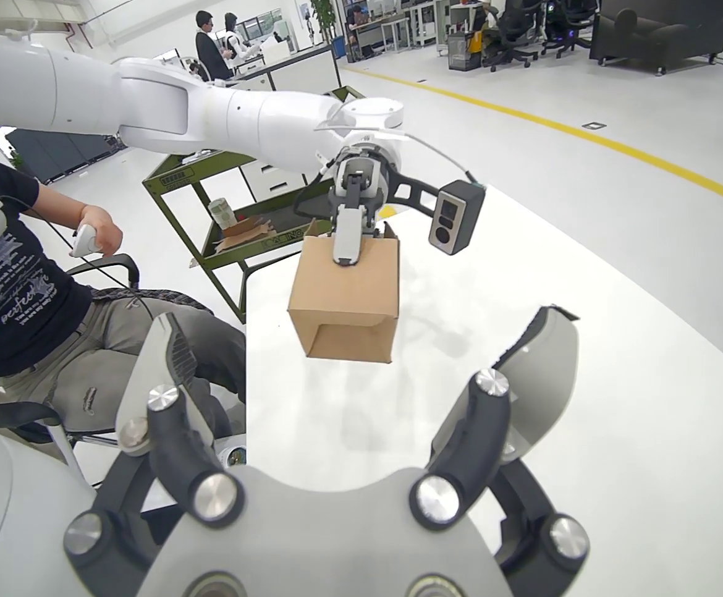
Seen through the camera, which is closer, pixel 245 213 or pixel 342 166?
pixel 342 166

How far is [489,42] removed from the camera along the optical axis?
3094mm

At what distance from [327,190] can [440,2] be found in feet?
13.822

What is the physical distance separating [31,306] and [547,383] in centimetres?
86.1

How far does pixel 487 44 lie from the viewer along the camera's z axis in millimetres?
3106

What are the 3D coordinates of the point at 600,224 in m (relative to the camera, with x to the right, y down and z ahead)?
(1.059, -0.332, 1.341)

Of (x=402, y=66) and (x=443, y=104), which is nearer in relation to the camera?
(x=443, y=104)

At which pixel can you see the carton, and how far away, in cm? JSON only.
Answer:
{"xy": [345, 301], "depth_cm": 21.8}

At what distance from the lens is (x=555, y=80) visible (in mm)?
2587

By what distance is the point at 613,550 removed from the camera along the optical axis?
0.837ft

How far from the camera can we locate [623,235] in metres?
1.273

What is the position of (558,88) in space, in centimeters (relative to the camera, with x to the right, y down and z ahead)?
(164.4, -175.2, 243.2)

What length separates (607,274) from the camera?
44.9 cm

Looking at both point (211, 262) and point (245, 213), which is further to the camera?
point (245, 213)

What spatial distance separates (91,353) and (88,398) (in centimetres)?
11.5

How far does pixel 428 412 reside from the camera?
1.255 ft

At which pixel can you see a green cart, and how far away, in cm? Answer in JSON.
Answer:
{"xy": [201, 177], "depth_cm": 82.4}

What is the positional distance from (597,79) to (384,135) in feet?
10.918

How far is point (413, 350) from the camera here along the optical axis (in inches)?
17.58
